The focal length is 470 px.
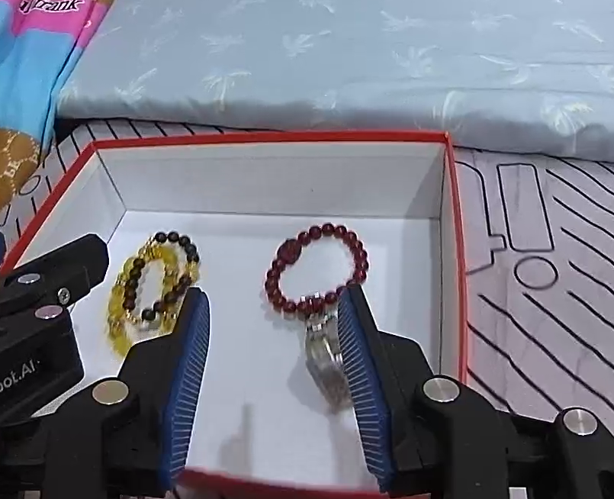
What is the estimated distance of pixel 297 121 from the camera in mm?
339

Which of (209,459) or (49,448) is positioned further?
(209,459)

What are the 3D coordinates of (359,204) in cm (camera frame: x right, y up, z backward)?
(3.2, 2.7, -28.8)

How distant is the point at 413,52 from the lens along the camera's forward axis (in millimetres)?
355

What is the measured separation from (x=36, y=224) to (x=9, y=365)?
188 millimetres

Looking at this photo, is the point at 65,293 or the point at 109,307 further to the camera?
the point at 109,307

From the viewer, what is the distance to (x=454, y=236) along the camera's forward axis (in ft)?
0.682

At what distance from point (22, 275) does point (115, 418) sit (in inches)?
2.80

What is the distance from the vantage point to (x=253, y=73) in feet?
1.196

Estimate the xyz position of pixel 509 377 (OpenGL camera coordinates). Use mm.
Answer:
(100, -65, -213)

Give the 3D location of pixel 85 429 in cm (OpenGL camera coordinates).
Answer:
(-3.5, -3.1, -6.8)

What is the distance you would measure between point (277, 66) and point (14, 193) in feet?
0.896

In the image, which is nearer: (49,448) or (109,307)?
(49,448)

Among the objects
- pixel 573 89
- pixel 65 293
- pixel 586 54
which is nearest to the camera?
pixel 65 293

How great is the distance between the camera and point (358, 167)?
0.266m

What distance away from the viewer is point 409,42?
1.205 feet

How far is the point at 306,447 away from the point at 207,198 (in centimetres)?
17.2

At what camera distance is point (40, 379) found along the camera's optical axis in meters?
0.095

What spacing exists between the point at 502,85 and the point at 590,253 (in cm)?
13.9

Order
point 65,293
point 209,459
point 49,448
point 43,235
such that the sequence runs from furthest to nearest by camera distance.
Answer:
point 43,235 → point 209,459 → point 65,293 → point 49,448

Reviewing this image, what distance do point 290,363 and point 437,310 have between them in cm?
8.2

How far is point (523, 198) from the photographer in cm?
28.4

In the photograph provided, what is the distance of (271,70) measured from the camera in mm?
364
